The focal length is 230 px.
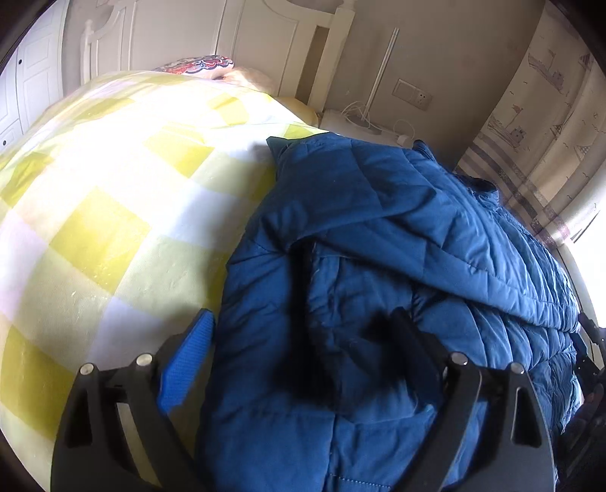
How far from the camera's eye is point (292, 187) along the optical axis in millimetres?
140

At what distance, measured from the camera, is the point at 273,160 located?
0.235 m

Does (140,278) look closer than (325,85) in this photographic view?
Yes

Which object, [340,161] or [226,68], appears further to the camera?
[226,68]

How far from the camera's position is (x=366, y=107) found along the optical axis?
80.7 cm

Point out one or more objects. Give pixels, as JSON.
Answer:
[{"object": "headboard", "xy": [264, 41]}]

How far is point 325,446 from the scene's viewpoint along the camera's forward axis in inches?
2.97

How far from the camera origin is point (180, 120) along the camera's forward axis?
0.648 ft

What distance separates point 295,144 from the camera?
18.8 centimetres

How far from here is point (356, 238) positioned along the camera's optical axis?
0.370 feet

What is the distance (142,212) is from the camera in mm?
144

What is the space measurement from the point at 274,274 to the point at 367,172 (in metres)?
0.084

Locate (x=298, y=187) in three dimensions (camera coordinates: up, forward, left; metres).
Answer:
(0.037, 0.138, 0.002)

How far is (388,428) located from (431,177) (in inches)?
6.16

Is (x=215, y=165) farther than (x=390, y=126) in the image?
No

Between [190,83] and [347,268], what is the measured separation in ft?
1.062

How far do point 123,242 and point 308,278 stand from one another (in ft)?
0.417

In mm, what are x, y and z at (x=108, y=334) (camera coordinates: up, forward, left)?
(-49, 95, 112)
